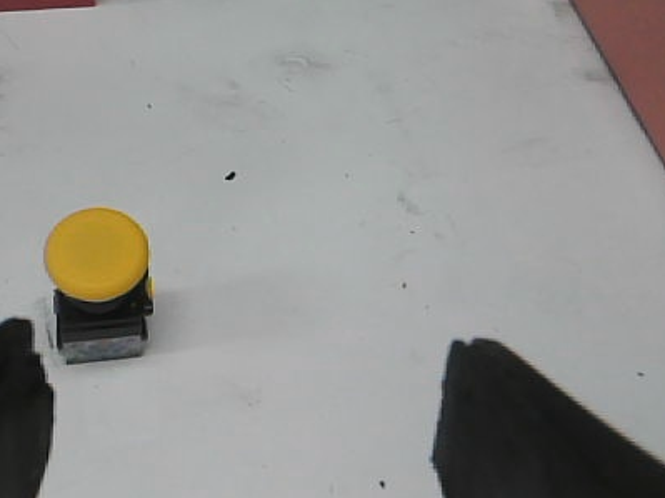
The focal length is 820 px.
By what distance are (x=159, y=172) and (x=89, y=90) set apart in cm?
6.3

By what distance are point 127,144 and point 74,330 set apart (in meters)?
0.122

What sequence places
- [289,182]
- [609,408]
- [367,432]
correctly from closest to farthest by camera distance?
[367,432] < [609,408] < [289,182]

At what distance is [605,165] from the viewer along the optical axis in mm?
456

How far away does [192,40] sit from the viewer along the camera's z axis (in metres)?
0.446

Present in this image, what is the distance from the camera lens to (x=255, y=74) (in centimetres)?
44.3

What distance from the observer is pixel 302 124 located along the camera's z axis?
0.432 m

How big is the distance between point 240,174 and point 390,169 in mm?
79

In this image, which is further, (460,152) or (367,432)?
(460,152)

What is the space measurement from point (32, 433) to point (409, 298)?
0.976ft

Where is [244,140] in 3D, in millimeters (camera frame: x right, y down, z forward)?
(-46, -56, 419)

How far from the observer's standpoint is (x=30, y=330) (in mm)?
104

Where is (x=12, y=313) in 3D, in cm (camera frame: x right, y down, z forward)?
(-13.8, 2.8, 34.6)

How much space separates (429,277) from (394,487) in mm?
102

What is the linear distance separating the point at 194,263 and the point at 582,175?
21.5cm

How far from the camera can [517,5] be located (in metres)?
0.508

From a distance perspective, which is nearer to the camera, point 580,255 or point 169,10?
point 580,255

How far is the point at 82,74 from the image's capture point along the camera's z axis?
0.420 m

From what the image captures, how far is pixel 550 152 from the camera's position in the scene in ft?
1.489

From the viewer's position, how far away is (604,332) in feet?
1.321

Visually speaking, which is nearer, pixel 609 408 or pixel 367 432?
pixel 367 432

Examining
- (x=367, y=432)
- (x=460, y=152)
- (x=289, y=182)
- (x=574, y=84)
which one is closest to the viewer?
(x=367, y=432)

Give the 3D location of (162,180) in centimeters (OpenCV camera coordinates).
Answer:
(-8.4, -3.4, 39.6)
